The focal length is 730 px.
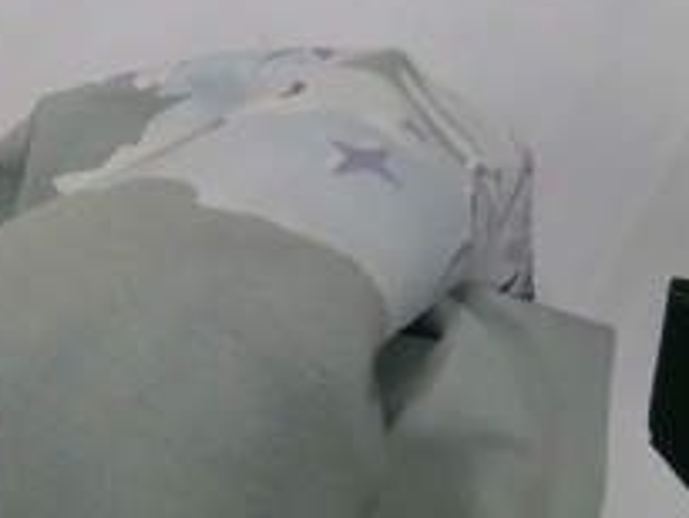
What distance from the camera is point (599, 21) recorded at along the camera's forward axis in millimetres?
329

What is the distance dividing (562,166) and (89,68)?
0.19 metres

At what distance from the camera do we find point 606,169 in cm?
30.1

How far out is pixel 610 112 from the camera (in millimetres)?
312

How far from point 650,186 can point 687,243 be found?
2.7 cm

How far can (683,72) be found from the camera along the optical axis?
32.5 cm

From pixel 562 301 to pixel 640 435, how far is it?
0.05 meters

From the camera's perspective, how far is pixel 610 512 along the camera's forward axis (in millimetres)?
251

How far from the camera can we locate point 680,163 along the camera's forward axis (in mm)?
308

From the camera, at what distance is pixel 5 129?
0.26m

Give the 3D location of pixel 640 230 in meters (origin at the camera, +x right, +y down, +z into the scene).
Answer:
(0.114, -0.011, 0.294)

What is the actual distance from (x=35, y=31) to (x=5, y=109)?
3.7cm

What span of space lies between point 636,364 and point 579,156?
8.6 centimetres

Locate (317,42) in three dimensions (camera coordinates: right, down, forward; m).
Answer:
(-0.012, -0.089, 0.304)

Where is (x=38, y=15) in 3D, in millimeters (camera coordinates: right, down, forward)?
(-123, -98, 284)

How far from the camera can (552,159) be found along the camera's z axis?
299 mm

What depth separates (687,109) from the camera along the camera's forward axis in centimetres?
31.8

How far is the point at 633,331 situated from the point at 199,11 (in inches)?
8.29
